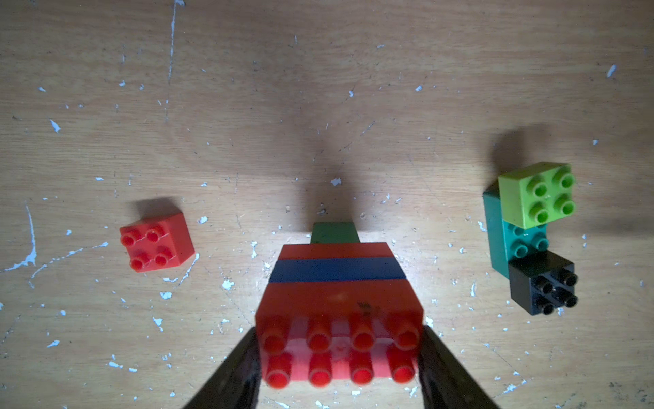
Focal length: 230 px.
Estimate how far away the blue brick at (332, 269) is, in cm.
10.5
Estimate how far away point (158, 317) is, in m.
0.189
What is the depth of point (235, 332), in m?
0.197
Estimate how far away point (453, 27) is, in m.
0.148
